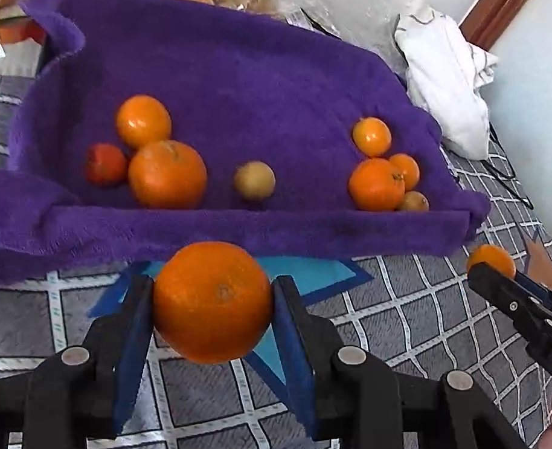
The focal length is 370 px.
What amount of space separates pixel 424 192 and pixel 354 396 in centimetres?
28.1

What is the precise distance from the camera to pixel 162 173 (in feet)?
0.564

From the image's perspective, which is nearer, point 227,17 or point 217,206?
point 217,206

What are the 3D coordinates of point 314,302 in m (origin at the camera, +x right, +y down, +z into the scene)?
(0.024, 0.047, 0.219)

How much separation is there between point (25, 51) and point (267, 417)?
0.952ft

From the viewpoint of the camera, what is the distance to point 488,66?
16.02 inches

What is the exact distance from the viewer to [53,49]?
0.180 m

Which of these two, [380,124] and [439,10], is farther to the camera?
[439,10]

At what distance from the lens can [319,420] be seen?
0.069 meters

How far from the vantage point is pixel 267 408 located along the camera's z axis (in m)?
0.172

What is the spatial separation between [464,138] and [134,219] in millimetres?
382

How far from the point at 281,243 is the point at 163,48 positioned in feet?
0.598

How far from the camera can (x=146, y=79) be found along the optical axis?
0.773 feet

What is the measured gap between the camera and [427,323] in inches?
10.04

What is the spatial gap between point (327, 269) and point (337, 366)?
15.8 cm

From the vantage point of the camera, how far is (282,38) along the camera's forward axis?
31.6cm

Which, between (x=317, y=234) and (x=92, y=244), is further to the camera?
(x=317, y=234)

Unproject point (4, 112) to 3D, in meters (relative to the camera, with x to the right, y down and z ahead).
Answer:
(-0.157, -0.064, 0.167)

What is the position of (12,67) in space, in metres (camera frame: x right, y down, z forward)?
(-0.179, -0.107, 0.192)

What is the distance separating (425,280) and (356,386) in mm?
227

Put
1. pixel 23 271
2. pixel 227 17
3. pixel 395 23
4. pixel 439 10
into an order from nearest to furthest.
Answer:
pixel 23 271, pixel 227 17, pixel 395 23, pixel 439 10

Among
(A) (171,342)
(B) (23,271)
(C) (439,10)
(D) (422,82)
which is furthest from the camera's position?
(C) (439,10)

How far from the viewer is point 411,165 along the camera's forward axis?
288 millimetres
